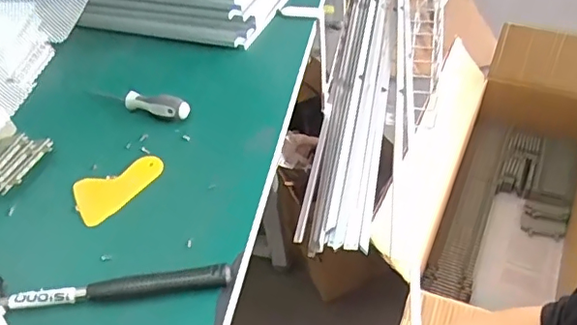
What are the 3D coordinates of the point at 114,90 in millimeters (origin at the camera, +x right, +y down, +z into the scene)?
(-226, -94, 721)

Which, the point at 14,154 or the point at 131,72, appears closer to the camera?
the point at 14,154

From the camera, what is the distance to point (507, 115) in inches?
55.58

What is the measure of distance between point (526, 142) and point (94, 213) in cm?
102.8

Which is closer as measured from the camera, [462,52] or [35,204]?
[35,204]

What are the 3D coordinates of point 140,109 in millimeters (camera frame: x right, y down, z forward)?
(-184, -66, 689)

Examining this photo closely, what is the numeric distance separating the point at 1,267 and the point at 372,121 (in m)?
0.61

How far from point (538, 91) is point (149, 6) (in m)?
0.95

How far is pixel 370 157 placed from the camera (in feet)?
2.99

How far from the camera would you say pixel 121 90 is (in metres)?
0.72

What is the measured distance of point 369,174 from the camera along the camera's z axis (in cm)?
88.9

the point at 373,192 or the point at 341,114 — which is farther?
the point at 341,114

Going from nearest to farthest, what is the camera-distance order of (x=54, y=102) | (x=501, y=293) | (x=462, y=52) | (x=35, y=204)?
(x=35, y=204) → (x=54, y=102) → (x=501, y=293) → (x=462, y=52)

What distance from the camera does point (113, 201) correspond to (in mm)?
607

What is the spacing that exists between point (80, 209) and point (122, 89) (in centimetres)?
18.5

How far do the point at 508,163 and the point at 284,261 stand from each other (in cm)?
56.6

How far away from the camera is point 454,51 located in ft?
4.20

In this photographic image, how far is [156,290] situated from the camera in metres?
0.52

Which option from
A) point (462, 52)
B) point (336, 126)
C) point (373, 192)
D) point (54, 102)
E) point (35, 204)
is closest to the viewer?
point (35, 204)

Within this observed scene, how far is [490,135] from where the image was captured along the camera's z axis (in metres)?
1.26

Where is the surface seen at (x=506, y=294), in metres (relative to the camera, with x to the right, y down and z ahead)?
(0.447, 0.271, 1.135)

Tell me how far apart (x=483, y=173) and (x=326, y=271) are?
0.43 metres

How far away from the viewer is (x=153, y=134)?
0.67 m
